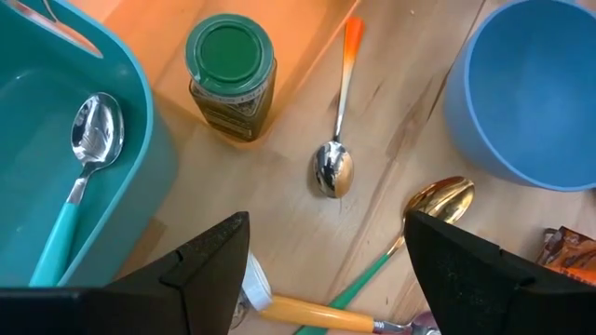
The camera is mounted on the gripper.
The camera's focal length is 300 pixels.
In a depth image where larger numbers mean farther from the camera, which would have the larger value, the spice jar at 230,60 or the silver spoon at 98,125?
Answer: The silver spoon.
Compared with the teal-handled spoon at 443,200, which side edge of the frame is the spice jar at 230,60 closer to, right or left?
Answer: Left.
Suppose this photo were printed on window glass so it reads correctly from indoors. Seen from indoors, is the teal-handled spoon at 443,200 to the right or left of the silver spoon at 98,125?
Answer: Right.
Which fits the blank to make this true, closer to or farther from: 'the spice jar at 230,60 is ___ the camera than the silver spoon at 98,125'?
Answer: Closer to.
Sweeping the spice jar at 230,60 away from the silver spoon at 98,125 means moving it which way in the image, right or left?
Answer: Right.
